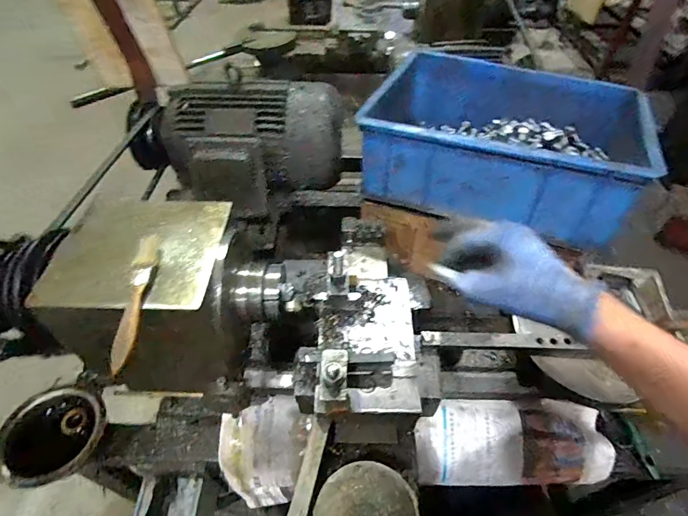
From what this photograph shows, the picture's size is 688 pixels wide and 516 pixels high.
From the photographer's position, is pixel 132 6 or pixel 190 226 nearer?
pixel 190 226

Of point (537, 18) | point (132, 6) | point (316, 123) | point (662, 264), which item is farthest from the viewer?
point (662, 264)

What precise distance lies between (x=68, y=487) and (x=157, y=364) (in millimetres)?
937

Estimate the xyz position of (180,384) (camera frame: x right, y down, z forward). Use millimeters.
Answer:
(-290, 223, 708)

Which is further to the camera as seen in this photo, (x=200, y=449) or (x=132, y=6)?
(x=132, y=6)

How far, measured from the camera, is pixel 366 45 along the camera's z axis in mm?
1128

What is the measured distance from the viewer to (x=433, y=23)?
124.8cm

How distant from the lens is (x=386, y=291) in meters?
0.518

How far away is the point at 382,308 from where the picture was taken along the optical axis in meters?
0.502

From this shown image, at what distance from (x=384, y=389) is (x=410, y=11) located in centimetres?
114.9

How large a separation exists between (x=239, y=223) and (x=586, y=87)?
25.75 inches

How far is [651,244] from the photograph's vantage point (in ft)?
7.079

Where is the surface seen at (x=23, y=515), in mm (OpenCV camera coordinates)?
(-882, 707, 1102)

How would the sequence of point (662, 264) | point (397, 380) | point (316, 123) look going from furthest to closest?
point (662, 264) → point (316, 123) → point (397, 380)

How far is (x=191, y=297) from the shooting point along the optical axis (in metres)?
0.402

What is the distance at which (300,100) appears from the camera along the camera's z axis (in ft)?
2.212

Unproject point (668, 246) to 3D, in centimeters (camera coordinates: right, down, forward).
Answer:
(168.0, -6.2, 207.5)

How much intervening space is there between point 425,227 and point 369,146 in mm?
175

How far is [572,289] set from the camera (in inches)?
11.75

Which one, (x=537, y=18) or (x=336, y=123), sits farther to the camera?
(x=537, y=18)

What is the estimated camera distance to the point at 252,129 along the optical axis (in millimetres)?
675

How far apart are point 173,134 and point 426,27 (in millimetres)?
938

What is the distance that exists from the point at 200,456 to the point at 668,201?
230.4 cm
